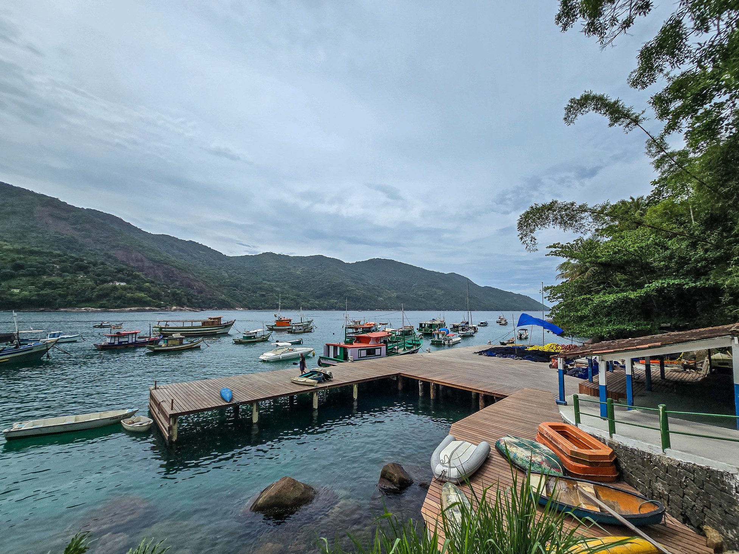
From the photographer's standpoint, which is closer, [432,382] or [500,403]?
[500,403]

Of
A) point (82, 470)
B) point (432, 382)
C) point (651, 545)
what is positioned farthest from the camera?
point (432, 382)

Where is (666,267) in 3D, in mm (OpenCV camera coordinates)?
(14838, -492, 15844)

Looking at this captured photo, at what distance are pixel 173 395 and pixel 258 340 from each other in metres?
43.6

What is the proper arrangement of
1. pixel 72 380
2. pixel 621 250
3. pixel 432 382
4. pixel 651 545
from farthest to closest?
pixel 72 380 → pixel 432 382 → pixel 621 250 → pixel 651 545

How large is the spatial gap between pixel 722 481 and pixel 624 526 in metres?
2.29

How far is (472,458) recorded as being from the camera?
404 inches

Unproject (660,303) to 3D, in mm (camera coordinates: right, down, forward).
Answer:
(14444, 1313, 15703)

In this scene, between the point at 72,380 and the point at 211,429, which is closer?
the point at 211,429

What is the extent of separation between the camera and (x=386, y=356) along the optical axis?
33.9 meters

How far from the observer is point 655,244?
1700 centimetres

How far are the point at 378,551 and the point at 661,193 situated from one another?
39.8m

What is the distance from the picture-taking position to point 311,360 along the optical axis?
41406 mm

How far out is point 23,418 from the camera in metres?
19.3

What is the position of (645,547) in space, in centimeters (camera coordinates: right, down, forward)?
(526, 516, 603)

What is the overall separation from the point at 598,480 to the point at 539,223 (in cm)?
1324

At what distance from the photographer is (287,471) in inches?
533

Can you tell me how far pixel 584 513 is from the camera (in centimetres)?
725

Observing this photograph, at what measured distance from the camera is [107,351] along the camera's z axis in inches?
1795

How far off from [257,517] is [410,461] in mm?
6707

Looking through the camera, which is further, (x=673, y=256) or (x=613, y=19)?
(x=673, y=256)

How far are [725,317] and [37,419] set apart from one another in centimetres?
3552

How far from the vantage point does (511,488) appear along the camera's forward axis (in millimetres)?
2771
